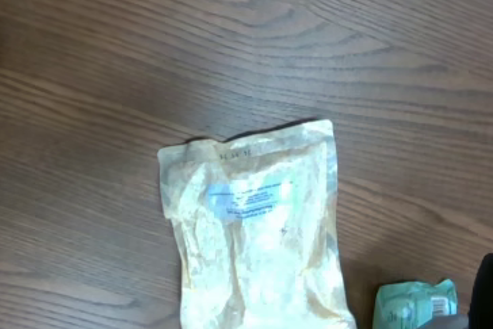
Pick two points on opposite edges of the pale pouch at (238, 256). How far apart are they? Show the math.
Physical span ≈ 13.5 cm
Edge pixels: (182, 263), (337, 244)
Span in the image = sqrt((337 - 182)^2 + (263 - 244)^2) = 156 px
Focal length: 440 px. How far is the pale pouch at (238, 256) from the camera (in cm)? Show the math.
Distance = focal length * physical span / span in the image = 440 * 13.5 / 156 = 38.1 cm
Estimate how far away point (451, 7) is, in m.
0.381
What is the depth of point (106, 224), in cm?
38.0
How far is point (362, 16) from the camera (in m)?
0.376
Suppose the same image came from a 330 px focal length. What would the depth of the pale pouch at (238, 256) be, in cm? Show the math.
Distance = focal length * physical span / span in the image = 330 * 13.5 / 156 = 28.6 cm
